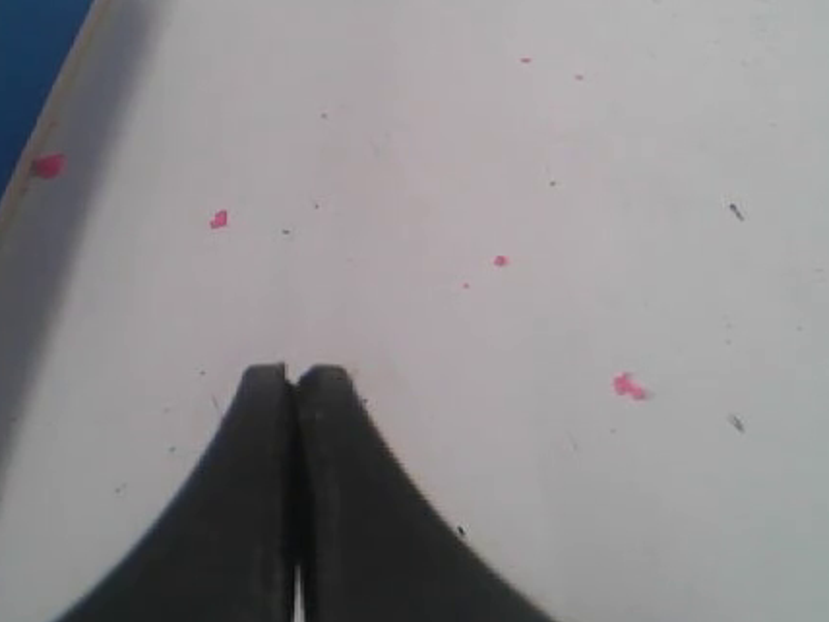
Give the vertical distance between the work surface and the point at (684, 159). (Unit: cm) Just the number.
0.0

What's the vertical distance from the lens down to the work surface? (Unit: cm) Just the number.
23.1

